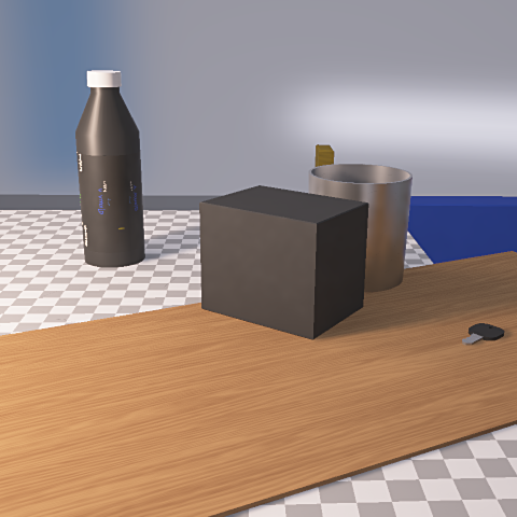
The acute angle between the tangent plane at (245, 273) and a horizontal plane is 90 degrees.
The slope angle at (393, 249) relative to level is 88 degrees.
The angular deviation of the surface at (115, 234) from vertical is 0 degrees.
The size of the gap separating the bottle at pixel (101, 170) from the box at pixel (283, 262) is 13.2 centimeters.
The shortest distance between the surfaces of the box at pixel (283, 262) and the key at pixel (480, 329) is 8.9 centimeters.
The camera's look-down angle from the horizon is 18 degrees.
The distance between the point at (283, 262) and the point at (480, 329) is 16.1 centimeters.
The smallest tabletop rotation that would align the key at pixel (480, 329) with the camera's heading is 48 degrees.
